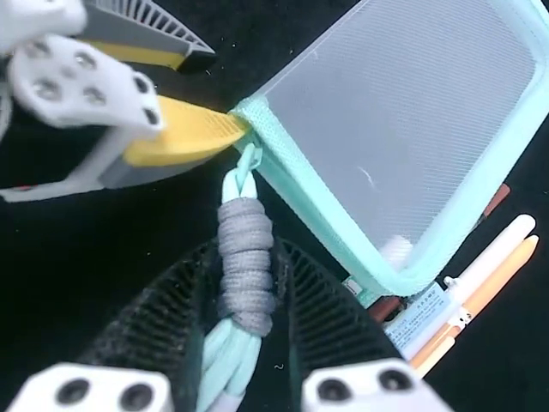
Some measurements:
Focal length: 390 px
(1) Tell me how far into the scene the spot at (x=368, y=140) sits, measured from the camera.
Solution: 7.2 inches
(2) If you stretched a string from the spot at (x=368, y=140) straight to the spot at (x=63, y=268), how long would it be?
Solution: 6.5 inches
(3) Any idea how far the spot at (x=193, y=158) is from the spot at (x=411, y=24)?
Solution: 5.4 inches
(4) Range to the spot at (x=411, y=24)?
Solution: 7.7 inches
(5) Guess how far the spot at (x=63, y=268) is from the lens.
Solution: 7.8 inches
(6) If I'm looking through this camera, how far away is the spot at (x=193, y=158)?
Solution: 5.4 inches
